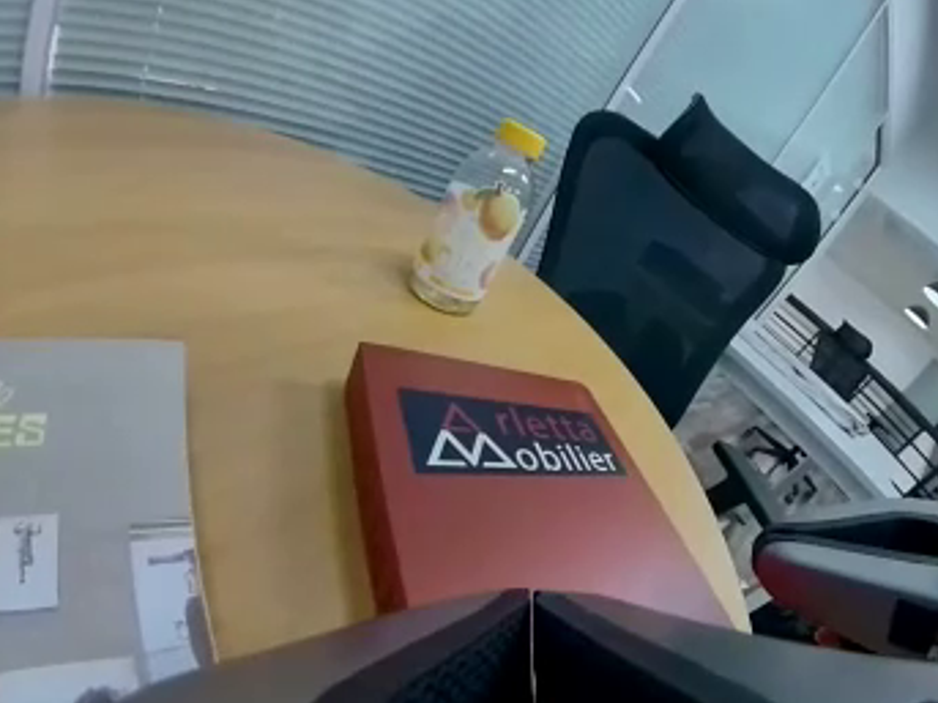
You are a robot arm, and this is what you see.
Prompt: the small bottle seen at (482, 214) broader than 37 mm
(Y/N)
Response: Y

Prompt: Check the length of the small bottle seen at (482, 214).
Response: The true length of the small bottle seen at (482, 214), not its pixel size, is 164 mm.

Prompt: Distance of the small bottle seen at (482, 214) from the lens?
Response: The small bottle seen at (482, 214) is at a depth of 303 mm.

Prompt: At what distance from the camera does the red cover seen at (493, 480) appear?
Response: The photo places the red cover seen at (493, 480) at a depth of 187 mm.

